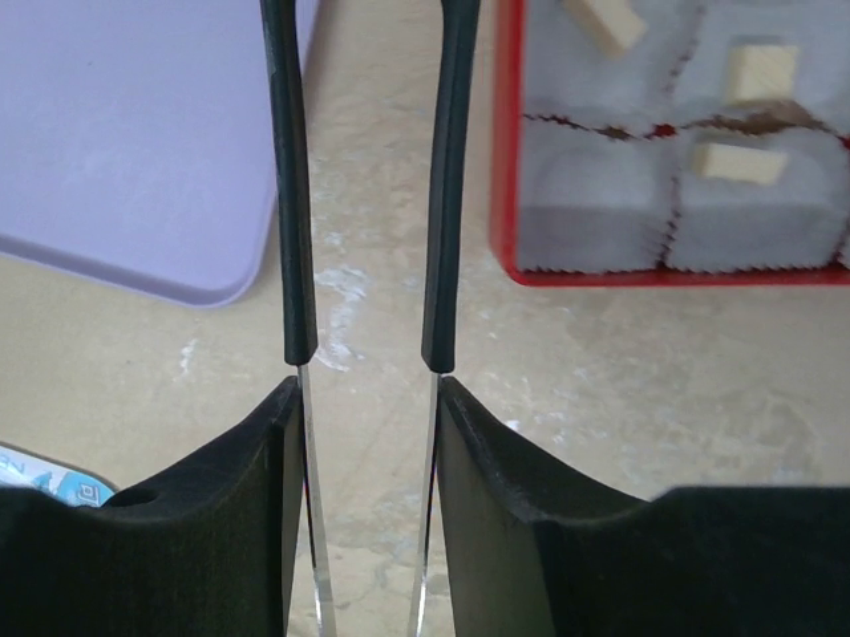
1. If the picture stays fixed, which way must the frame move to put the red tray at 833,275 in the centre, right or left?
right
2. After a horizontal flip (left swapped with right), which half of the image would the part of the lavender tray at 67,132 be in, left or right?
right
3. Suppose a camera move to centre the red tray at 833,275 is too small. Which side of centre will the red tray at 833,275 still be on, left or right?
right
4. Of the left or right border of the picture, which does the lavender tray at 67,132 sit nearer to?
left
